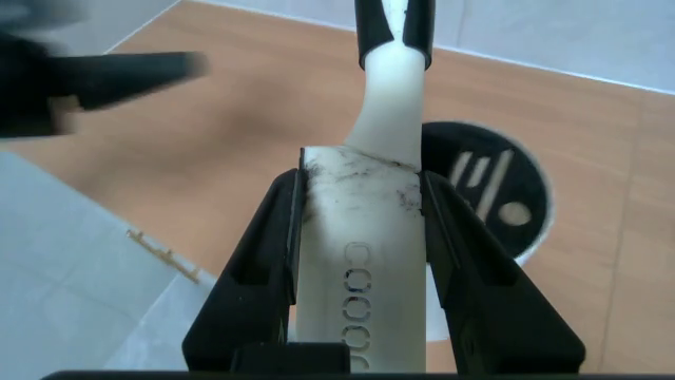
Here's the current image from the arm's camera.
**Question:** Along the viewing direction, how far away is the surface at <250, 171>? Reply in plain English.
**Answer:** The camera sees the surface at <250, 171> at a depth of 611 mm.

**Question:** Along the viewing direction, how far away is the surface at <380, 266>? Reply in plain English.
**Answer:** The camera sees the surface at <380, 266> at a depth of 121 mm.

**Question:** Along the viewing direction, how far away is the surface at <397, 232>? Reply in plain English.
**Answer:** The camera sees the surface at <397, 232> at a depth of 125 mm.

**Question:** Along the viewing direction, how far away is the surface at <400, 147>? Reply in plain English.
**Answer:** The camera sees the surface at <400, 147> at a depth of 134 mm.

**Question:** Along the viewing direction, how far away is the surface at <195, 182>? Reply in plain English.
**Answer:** The camera sees the surface at <195, 182> at a depth of 614 mm.

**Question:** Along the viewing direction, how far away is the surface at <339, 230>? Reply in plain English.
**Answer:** The camera sees the surface at <339, 230> at a depth of 125 mm.

